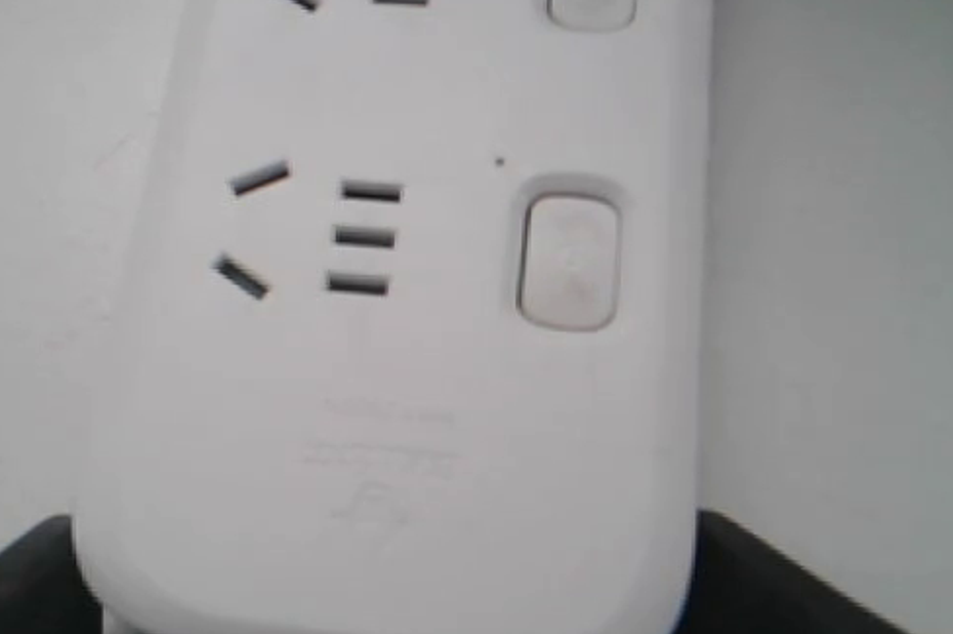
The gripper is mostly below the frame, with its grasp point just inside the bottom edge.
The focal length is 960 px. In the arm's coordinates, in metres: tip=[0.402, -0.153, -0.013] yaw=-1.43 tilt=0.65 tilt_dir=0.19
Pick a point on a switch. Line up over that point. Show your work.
Switch: at (567, 293)
Where the gripper would land: (388, 622)
Error right in the image: about 0.021 m
Error up in the image: about 0.033 m
Image right, in the arm's axes = (cos(yaw), sin(yaw)) = (cos(-1.43), sin(-1.43)) = (0.140, -0.990)
Image up, in the arm's axes = (-sin(yaw), cos(yaw)) = (0.990, 0.140)
Move = error right * image right + error up * image up = 0.021 * (0.140, -0.990) + 0.033 * (0.990, 0.140) = (0.036, -0.016) m
Target = tip + move = (0.402, -0.153) + (0.036, -0.016) = (0.438, -0.169) m
Length of the move = sqrt(0.036^2 + (-0.016)^2) = 0.039 m
Lined up already (within 0.02 m)? 0.039 >= 0.02, so no
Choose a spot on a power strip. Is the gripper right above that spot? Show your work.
Power strip: at (393, 447)
Where the gripper would land: (388, 622)
Error right in the image: about 0.001 m
Error up in the image: about 0.017 m
Image right, in the arm's axes = (cos(yaw), sin(yaw)) = (cos(-1.43), sin(-1.43)) = (0.140, -0.990)
Image up, in the arm's axes = (-sin(yaw), cos(yaw)) = (0.990, 0.140)
Move = error right * image right + error up * image up = 0.001 * (0.140, -0.990) + 0.017 * (0.990, 0.140) = (0.017, 0.001) m
Target = tip + move = (0.402, -0.153) + (0.017, 0.001) = (0.419, -0.152) m
Length of the move = sqrt(0.017^2 + 0.001^2) = 0.017 m
Lined up (within 0.02 m)? 0.017 < 0.02, so yes
